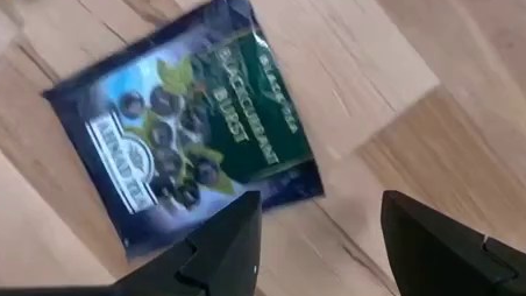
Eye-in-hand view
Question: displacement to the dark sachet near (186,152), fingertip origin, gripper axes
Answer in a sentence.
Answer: Along the gripper's own axes, the dark sachet near (186,152) is offset from the fingertips by 0.046 meters left, 0.008 meters up and 0.022 meters forward.

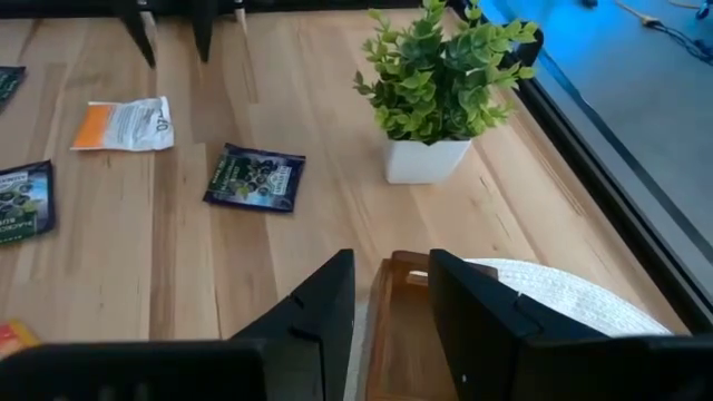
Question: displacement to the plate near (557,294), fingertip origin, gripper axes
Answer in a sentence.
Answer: Along the gripper's own axes, the plate near (557,294) is offset from the fingertips by 0.152 meters right, 0.122 meters down and 0.158 meters forward.

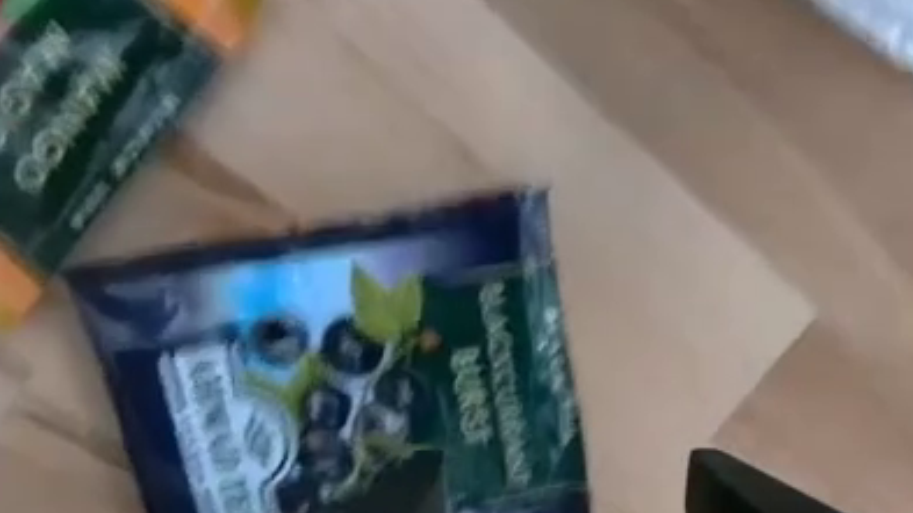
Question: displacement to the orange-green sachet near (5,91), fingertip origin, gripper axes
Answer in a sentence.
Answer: Along the gripper's own axes, the orange-green sachet near (5,91) is offset from the fingertips by 0.085 meters left, 0.053 meters up and 0.021 meters forward.

